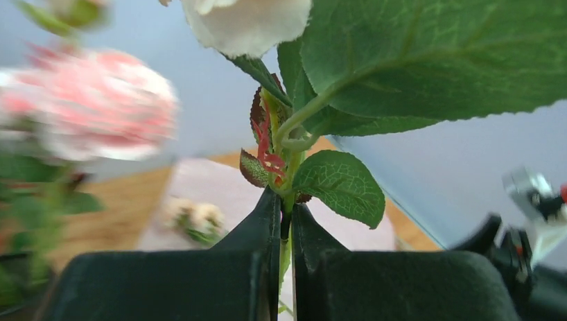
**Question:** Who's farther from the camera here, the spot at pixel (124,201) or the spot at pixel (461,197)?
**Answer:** When the spot at pixel (124,201) and the spot at pixel (461,197) are compared by camera distance, the farther is the spot at pixel (461,197).

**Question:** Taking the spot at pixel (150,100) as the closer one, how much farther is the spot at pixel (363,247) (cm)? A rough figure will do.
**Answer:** The camera's distance to the spot at pixel (363,247) is greater than its distance to the spot at pixel (150,100) by 49cm.

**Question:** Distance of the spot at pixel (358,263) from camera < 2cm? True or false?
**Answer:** false

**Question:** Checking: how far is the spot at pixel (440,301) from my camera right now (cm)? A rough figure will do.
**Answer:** Relative to the camera, the spot at pixel (440,301) sits at a depth of 3cm.

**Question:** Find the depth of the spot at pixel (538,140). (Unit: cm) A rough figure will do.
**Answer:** From the viewpoint of this photo, the spot at pixel (538,140) is 61cm away.

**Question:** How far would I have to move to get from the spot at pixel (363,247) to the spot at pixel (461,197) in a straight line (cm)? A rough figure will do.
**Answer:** The direct distance between the spot at pixel (363,247) and the spot at pixel (461,197) works out to 31cm.

